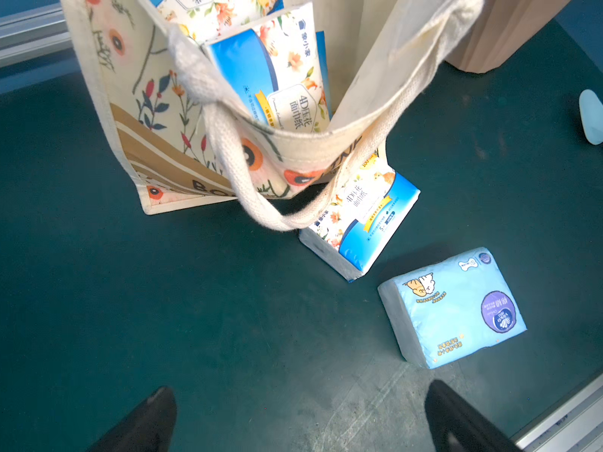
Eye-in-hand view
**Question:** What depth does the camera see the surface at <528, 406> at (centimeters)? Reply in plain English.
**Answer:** Looking through the camera, the surface at <528, 406> is about 32.1 cm away.

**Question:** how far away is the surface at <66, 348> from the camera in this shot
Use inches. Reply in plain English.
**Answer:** The surface at <66, 348> lies at roughly 11.3 in from the camera.

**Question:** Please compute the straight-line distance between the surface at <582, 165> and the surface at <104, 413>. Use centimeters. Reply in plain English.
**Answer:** The distance of the surface at <582, 165> from the surface at <104, 413> is about 77.8 cm.

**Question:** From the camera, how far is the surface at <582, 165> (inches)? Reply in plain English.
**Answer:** The surface at <582, 165> appears at a camera distance of 17.4 in.

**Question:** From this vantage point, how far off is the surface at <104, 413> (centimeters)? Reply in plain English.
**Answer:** Seen from the camera, the surface at <104, 413> lies at a depth of 27.3 cm.

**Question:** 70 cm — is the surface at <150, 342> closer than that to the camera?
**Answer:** yes

